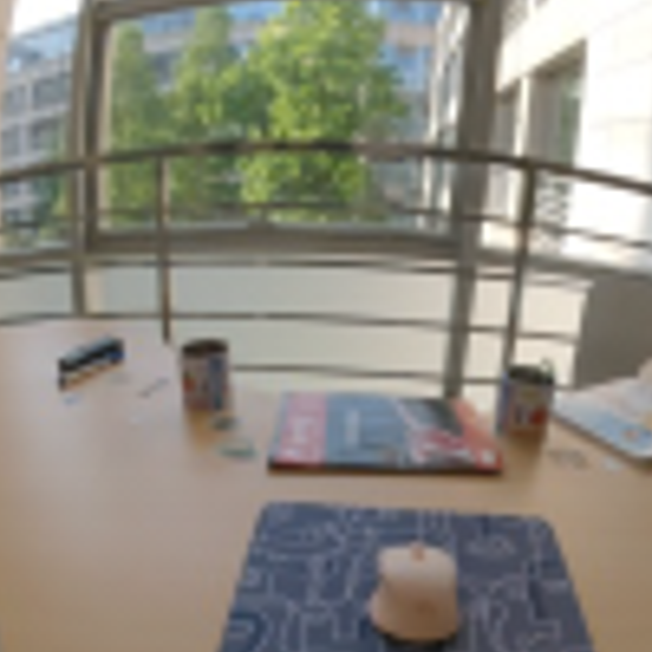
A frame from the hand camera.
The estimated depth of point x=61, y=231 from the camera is 7.4 feet.
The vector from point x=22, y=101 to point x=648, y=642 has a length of 9.1 feet.
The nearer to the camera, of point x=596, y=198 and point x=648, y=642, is point x=648, y=642.
